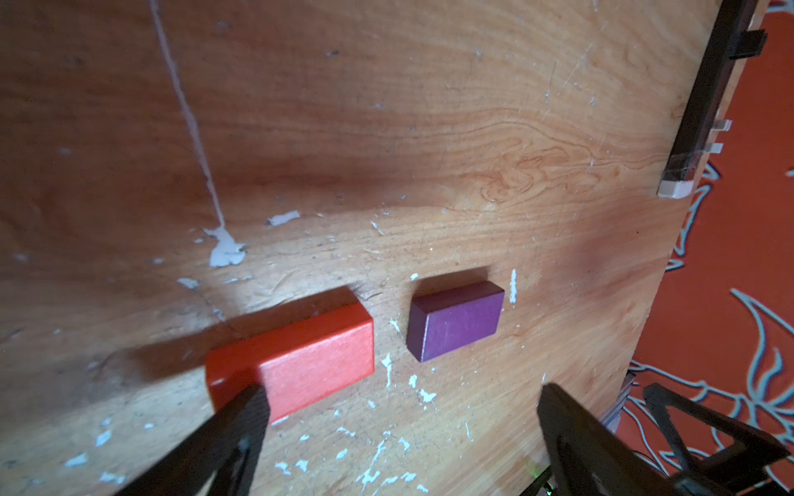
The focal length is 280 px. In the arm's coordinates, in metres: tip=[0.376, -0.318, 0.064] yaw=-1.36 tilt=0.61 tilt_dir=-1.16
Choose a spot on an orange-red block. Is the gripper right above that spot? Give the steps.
Orange-red block: pixel (300, 365)
Going straight down, the gripper lands at: (364, 349)
Error right in the picture ≈ -0.025 m
Error up in the picture ≈ 0.005 m (measured in the arm's xy plane; from this camera angle, the point appears below the landing spot)
Picture right, in the arm's axes = (cos(yaw), sin(yaw)) = (cos(-1.36), sin(-1.36)) = (0.209, -0.978)
Picture up, in the arm's axes = (-sin(yaw), cos(yaw)) = (0.978, 0.209)
Move = error right × picture right + error up × picture up = -0.025 × (0.209, -0.978) + 0.005 × (0.978, 0.209) = (0.000, 0.025) m
Target = tip + move = (0.376, -0.318) + (0.000, 0.025) = (0.376, -0.293) m
Length of the move = √(0.000² + 0.025²) = 0.025 m
Lined up (within 0.02 m)? 0.025 ≥ 0.02, so no
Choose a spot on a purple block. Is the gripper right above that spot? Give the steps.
Purple block: pixel (456, 322)
Going straight down, the gripper lands at: (364, 349)
Error right in the picture ≈ 0.054 m
Error up in the picture ≈ -0.010 m (measured in the arm's xy plane; from this camera angle, the point appears above the landing spot)
Picture right, in the arm's axes = (cos(yaw), sin(yaw)) = (cos(-1.36), sin(-1.36)) = (0.209, -0.978)
Picture up, in the arm's axes = (-sin(yaw), cos(yaw)) = (0.978, 0.209)
Move = error right × picture right + error up × picture up = 0.054 × (0.209, -0.978) + (-0.010) × (0.978, 0.209) = (0.002, -0.055) m
Target = tip + move = (0.376, -0.318) + (0.002, -0.055) = (0.378, -0.373) m
Length of the move = √(0.002² + (-0.055)²) = 0.055 m
Lined up (within 0.02 m)? 0.055 ≥ 0.02, so no
